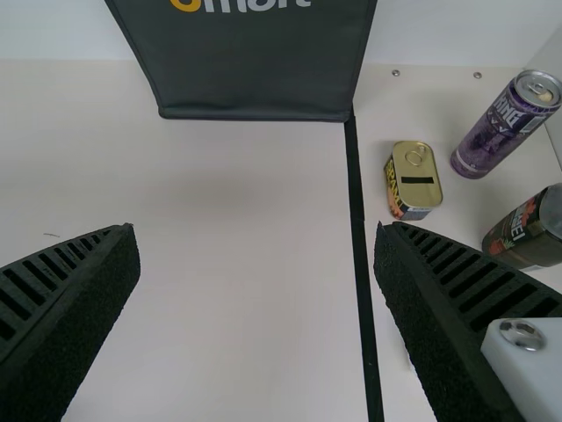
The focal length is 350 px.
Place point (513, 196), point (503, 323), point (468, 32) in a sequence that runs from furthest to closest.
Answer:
point (468, 32), point (513, 196), point (503, 323)

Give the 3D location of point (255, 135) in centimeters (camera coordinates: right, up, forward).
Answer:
(-3.9, 11.4, 52.7)

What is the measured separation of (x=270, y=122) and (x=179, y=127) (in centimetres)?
14.1

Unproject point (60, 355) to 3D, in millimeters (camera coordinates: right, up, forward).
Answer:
(-47, -30, 72)

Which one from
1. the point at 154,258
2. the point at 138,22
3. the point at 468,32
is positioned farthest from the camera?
the point at 468,32

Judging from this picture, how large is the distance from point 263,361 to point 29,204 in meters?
0.38

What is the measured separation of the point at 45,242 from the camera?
17.78 inches

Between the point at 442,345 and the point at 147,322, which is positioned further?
the point at 147,322

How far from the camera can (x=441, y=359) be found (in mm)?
70

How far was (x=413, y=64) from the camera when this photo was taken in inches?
23.52

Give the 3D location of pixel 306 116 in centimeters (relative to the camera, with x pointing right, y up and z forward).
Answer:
(3.7, 14.4, 53.0)

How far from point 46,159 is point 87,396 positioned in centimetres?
33.4

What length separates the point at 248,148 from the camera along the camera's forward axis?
20.37 inches

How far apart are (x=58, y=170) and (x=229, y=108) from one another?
0.27 metres

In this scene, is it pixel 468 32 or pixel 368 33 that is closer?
pixel 368 33

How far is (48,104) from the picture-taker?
21.48 inches

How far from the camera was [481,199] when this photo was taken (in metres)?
0.49

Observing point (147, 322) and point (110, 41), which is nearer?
point (147, 322)

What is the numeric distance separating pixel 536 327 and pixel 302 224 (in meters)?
0.41

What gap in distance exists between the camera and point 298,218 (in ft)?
1.55

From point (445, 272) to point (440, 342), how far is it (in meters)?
0.02

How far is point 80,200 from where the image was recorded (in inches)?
18.78

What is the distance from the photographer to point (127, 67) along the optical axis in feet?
1.91
